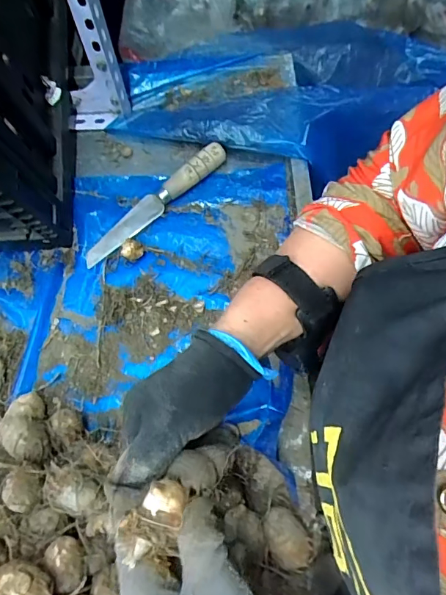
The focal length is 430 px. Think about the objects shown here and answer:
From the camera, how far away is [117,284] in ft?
1.61

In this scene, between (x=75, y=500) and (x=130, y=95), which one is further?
(x=130, y=95)

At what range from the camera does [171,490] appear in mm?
256

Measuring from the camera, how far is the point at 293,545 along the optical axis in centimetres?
36.4

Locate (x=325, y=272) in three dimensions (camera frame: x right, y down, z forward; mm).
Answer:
(74, -18, 312)

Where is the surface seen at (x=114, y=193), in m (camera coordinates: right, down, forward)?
(-0.133, -0.127, 0.529)

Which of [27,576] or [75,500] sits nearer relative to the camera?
[27,576]

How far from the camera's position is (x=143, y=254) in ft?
1.62

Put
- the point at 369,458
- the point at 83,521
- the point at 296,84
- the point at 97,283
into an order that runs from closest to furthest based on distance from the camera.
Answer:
1. the point at 369,458
2. the point at 83,521
3. the point at 97,283
4. the point at 296,84

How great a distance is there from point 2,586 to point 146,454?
14.6 cm

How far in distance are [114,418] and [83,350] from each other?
0.08 m

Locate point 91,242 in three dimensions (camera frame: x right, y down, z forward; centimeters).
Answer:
(-15.4, -6.5, 50.5)

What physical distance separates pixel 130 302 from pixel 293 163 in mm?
252

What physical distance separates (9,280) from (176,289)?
0.634 ft

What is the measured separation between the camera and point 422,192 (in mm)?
274

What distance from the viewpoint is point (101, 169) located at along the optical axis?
54.8cm

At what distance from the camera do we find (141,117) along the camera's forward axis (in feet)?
1.86

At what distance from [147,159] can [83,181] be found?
85 mm

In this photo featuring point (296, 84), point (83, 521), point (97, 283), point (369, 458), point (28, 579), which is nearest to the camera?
point (369, 458)

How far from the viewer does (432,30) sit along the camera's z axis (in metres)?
1.03

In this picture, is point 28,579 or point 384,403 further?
point 28,579

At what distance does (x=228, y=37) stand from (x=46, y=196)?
34.9cm

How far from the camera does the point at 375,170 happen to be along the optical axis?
1.020 feet
